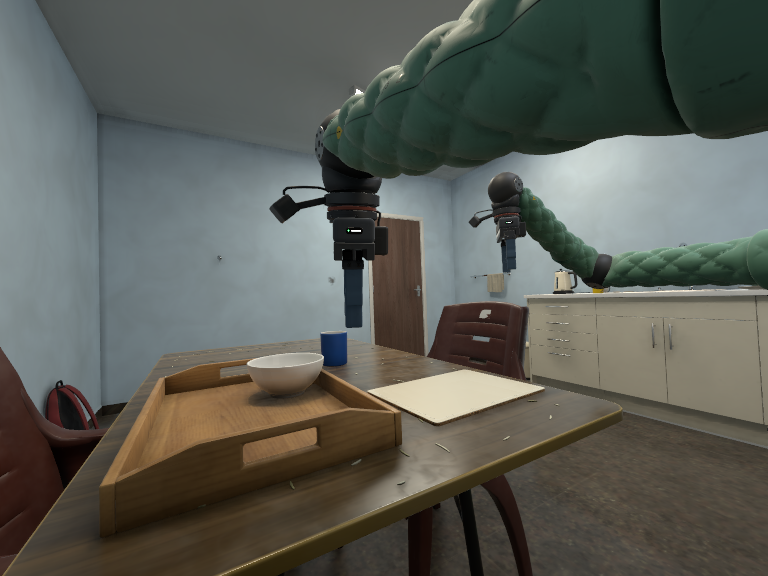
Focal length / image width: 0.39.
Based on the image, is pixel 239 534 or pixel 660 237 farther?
pixel 660 237

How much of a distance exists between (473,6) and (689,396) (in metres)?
2.847

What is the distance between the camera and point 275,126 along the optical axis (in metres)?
3.171

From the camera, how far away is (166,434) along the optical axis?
46.9 centimetres

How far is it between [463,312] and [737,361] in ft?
6.002

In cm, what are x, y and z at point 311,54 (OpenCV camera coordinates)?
(-50.8, -163.7, 225.3)

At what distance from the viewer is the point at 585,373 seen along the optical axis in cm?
264.2

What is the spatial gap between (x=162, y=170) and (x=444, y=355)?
323.3cm

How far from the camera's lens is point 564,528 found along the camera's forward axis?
1279 mm

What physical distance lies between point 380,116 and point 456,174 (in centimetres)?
475.3

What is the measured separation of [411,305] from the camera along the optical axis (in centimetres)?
443.4

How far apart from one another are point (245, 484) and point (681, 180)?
11.492 ft

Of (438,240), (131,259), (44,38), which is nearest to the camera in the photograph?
(44,38)

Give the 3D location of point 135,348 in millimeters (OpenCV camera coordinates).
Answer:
(-2254, 549, 2915)

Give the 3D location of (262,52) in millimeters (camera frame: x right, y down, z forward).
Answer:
(-839, -1626, 2219)

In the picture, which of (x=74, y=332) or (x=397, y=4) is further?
(x=74, y=332)

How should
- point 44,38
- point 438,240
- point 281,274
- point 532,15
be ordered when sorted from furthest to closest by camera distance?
point 438,240, point 281,274, point 44,38, point 532,15

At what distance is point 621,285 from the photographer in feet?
3.245

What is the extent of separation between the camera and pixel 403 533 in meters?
1.283

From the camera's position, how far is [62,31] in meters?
1.993

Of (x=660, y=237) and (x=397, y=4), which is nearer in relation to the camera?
(x=397, y=4)

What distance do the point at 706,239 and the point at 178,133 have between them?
4.650 metres

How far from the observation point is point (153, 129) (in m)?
3.047
